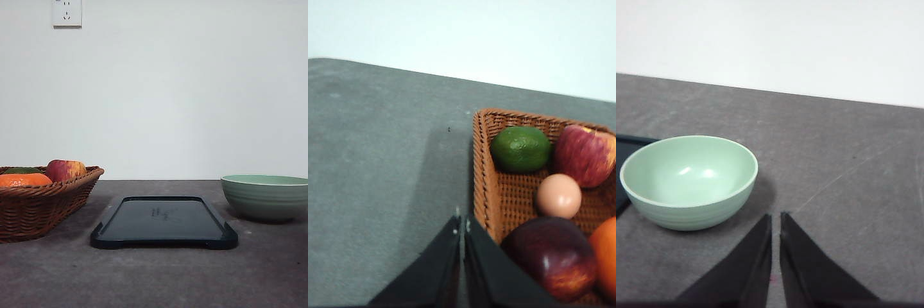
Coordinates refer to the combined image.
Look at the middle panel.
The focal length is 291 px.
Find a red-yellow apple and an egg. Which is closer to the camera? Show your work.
Red-yellow apple: at (585, 155), depth ≈ 33.0 cm
Egg: at (559, 196), depth ≈ 28.5 cm
Comparison: 28.5 < 33.0
Closer: egg
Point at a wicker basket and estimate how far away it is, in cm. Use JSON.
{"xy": [490, 193], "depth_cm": 24.6}
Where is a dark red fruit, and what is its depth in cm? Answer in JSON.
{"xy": [551, 257], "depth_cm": 19.3}
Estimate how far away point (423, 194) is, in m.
0.328
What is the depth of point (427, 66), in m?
0.707
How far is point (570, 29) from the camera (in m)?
0.649
